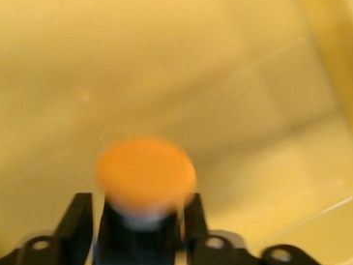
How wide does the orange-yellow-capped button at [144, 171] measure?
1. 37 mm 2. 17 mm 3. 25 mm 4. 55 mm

1

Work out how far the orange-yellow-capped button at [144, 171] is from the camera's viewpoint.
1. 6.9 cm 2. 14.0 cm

2

